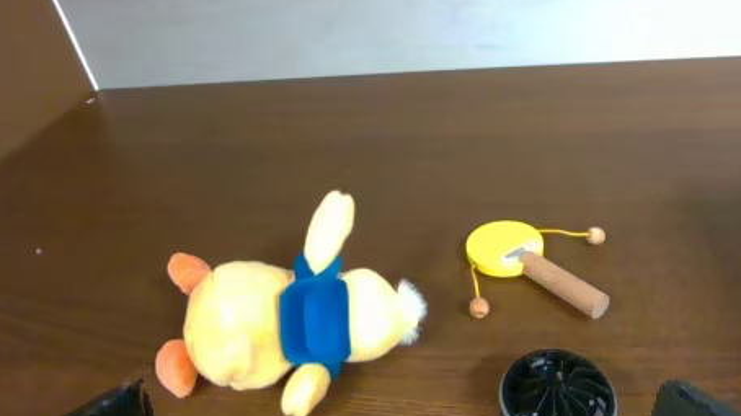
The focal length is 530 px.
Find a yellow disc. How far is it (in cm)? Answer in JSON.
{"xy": [498, 237], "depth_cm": 34.8}
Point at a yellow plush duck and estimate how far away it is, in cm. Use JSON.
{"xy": [310, 318], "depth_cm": 26.1}
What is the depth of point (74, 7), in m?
0.646
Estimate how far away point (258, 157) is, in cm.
50.3
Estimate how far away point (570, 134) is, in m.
0.466
